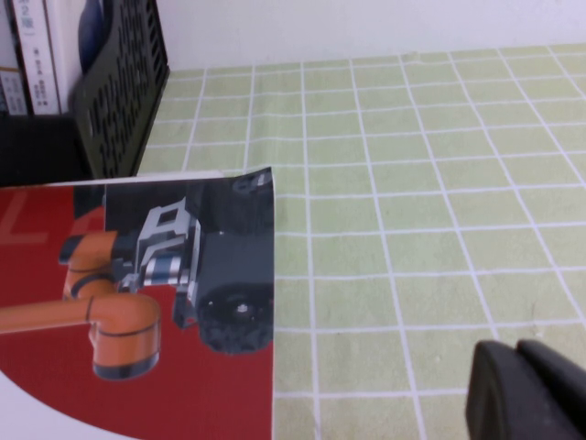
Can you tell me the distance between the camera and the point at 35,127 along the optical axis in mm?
299

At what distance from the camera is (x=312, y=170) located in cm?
41.3

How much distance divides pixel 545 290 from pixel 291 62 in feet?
1.085

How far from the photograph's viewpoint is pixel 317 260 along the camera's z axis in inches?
13.53

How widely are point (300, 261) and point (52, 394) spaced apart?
0.165 metres

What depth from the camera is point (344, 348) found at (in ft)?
0.968

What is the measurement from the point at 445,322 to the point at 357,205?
108 mm

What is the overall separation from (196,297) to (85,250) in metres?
0.065

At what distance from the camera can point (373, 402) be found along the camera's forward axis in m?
0.272

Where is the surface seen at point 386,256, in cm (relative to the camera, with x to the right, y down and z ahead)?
(6.3, 1.8, 34.5)

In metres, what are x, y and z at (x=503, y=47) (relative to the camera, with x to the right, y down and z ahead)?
(0.212, -0.175, 0.545)

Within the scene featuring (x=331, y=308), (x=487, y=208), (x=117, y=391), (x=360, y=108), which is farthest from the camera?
(x=360, y=108)

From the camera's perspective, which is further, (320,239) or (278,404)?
(320,239)

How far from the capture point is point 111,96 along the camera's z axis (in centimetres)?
36.2

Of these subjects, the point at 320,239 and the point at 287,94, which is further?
the point at 287,94

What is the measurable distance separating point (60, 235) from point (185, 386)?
11.5 cm

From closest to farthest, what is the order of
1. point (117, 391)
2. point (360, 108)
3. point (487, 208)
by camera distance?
point (117, 391) < point (487, 208) < point (360, 108)

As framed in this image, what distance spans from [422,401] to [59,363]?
167 millimetres

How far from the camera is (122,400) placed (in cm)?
21.9

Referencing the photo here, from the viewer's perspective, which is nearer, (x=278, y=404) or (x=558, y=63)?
(x=278, y=404)

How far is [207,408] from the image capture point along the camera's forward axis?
0.709ft

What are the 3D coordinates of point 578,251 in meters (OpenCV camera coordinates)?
(0.179, 0.015, 0.342)

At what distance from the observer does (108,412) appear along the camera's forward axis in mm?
215
